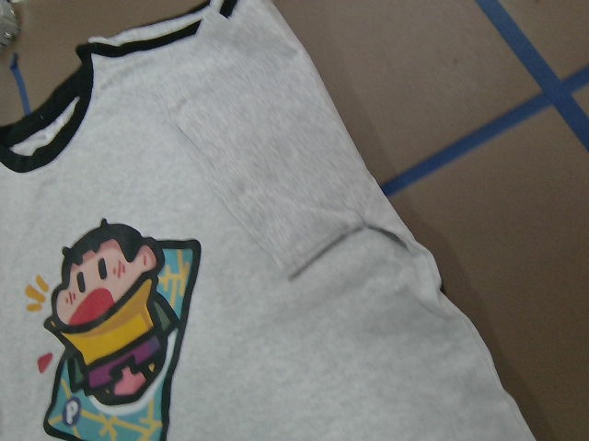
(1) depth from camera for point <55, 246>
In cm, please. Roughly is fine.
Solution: It's about 40 centimeters away.
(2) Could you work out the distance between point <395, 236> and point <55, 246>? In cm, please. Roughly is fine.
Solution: About 32 centimeters, straight-line.
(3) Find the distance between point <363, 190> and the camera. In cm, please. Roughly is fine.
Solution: It's about 27 centimeters away.
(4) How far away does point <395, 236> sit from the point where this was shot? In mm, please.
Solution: The camera is 265 millimeters from point <395, 236>.
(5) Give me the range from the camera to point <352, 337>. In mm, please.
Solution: Roughly 272 millimeters from the viewpoint.
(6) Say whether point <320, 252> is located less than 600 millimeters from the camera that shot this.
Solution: Yes.
